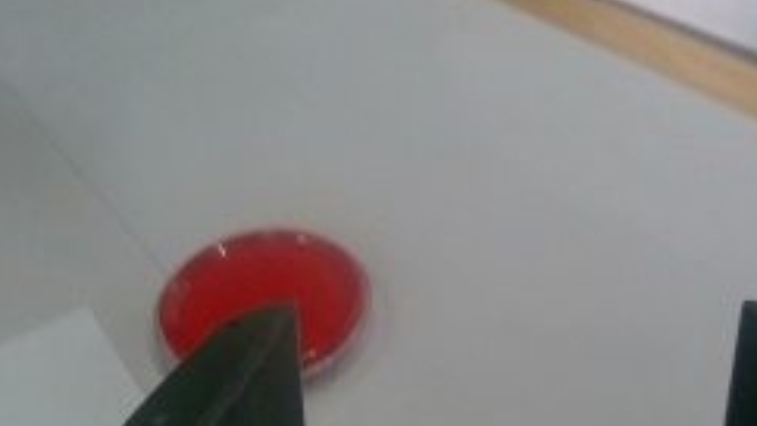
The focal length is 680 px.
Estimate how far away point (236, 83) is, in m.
0.390
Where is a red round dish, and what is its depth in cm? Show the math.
Location: (270, 267)
Opposite edges: (167, 285), (365, 309)
Size in pixels = sqrt((365 - 167)^2 + (309 - 285)^2) = 199 px
Real size ≈ 7.7 cm
Distance from the camera = focal length * real size / size in pixels = 680 * 7.7 / 199 = 26.3 cm
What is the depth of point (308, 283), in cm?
26.3
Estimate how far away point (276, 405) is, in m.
0.089
